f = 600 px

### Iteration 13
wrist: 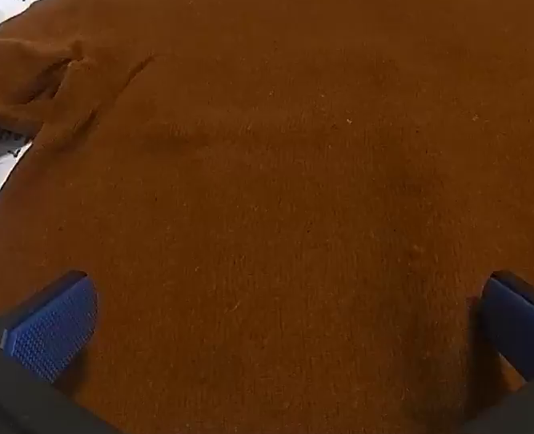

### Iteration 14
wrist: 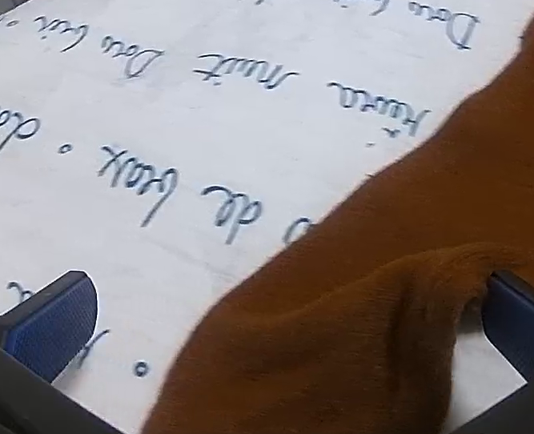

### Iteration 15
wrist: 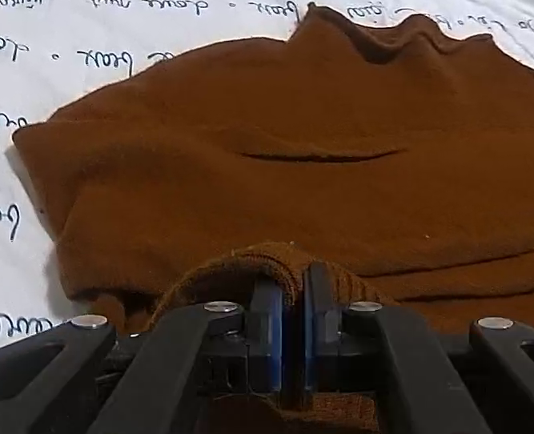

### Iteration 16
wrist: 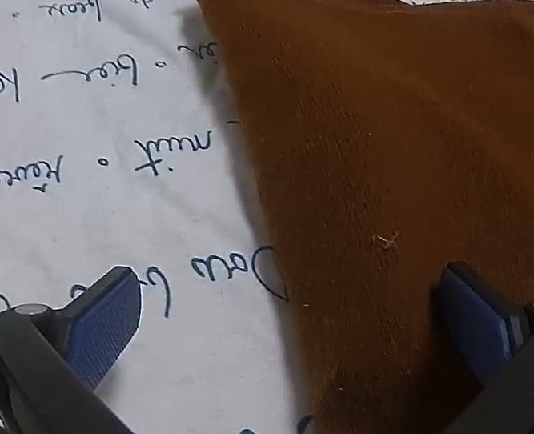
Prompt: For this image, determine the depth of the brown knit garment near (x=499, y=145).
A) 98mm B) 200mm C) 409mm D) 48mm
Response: B

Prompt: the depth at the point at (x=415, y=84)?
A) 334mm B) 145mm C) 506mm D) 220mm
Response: D

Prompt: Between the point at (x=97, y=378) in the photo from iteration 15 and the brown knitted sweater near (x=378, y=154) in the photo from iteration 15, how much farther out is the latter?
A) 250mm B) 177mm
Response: A

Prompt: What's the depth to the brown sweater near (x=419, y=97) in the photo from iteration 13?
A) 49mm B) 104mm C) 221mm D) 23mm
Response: C

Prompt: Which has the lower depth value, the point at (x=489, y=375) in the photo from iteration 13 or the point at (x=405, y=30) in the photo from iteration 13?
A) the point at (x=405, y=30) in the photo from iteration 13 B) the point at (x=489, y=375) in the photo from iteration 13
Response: B

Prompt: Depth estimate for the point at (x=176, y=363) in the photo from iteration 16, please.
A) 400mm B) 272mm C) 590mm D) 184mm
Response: D

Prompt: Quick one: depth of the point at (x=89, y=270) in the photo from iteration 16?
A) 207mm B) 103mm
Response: A

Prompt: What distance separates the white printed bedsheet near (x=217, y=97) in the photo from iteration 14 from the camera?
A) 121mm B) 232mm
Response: B

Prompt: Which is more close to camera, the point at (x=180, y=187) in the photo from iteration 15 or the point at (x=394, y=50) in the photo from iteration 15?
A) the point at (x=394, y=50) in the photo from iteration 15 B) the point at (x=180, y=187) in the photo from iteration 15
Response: B

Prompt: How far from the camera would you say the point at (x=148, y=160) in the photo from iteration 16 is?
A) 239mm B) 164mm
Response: A

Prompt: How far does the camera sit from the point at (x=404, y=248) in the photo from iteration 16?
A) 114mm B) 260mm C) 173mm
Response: C

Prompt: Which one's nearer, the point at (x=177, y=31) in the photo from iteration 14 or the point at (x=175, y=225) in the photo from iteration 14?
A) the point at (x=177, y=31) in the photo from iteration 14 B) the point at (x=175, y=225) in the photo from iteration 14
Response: B

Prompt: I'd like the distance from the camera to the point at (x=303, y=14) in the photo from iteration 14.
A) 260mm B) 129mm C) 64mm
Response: A

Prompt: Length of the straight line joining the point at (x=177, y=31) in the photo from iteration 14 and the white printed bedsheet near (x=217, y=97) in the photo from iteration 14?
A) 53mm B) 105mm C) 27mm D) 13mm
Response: A

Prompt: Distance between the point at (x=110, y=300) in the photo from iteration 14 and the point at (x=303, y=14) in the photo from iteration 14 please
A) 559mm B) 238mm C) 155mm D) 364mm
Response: C

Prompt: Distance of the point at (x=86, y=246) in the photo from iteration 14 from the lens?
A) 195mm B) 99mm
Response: A

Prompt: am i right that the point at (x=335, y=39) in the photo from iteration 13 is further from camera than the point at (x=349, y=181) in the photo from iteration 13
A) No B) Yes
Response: B

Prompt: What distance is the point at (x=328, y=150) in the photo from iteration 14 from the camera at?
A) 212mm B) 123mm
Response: A

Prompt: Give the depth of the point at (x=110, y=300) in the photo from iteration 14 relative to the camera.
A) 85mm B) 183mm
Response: B

